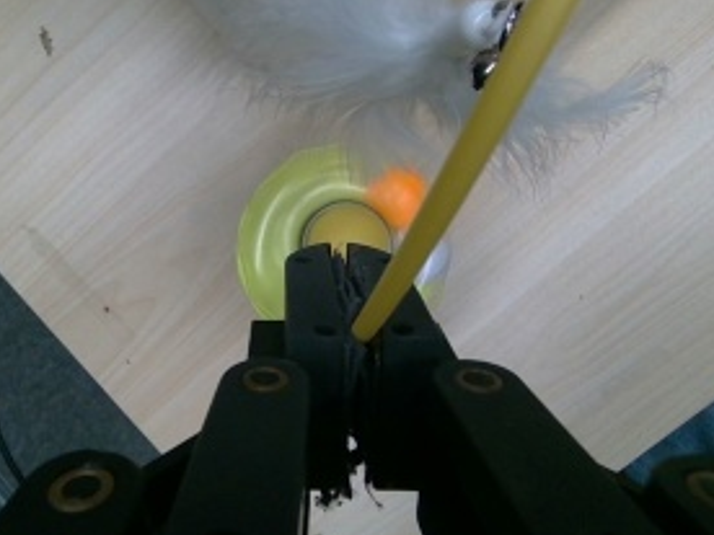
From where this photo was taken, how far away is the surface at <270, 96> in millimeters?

295

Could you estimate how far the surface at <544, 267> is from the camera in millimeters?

308

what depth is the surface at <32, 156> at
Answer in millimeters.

296

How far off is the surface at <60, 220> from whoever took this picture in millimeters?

300

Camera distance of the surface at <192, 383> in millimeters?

311

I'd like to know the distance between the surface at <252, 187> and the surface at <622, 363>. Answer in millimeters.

218

